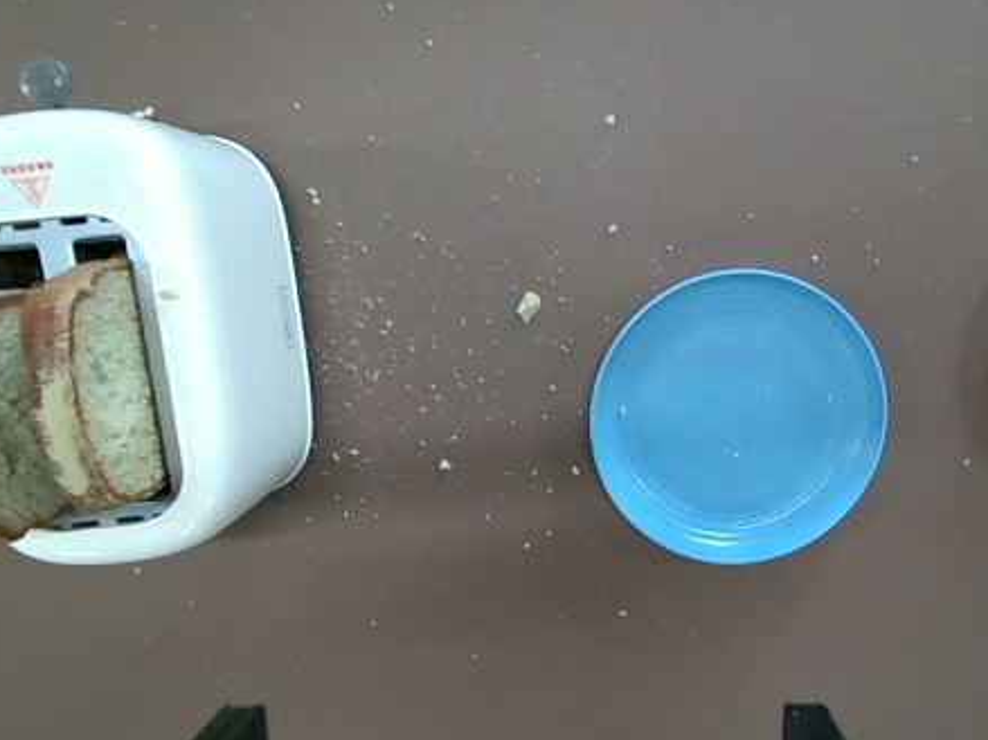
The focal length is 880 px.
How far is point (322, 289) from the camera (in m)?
0.574
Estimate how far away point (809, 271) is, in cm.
58.6
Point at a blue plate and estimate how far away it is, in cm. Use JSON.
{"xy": [739, 405], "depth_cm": 59.2}
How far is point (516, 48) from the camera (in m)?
0.555
